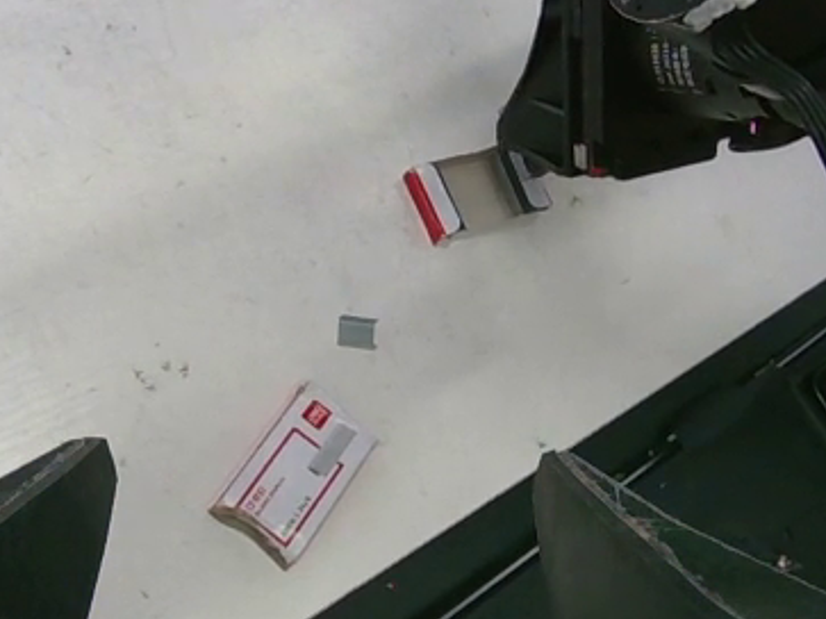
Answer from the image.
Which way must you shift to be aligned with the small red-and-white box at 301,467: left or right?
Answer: left
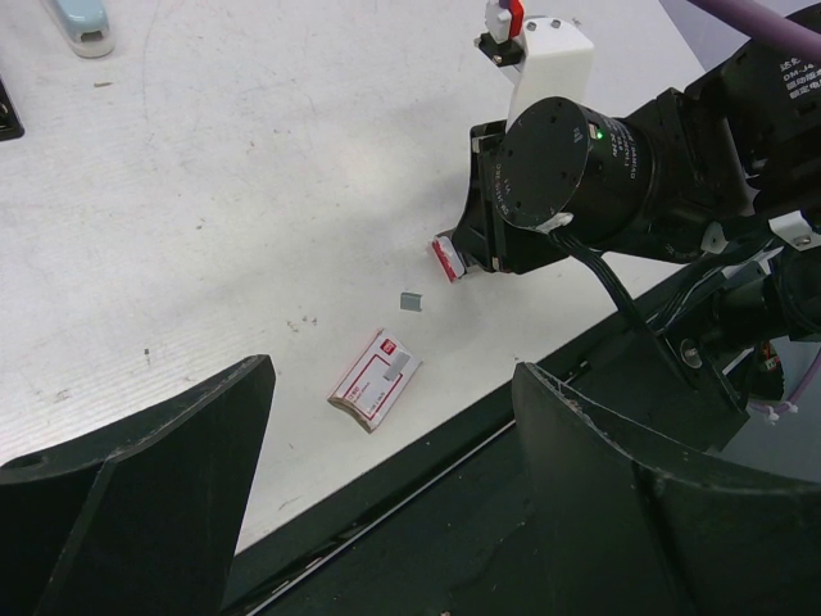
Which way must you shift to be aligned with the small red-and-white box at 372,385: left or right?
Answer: left
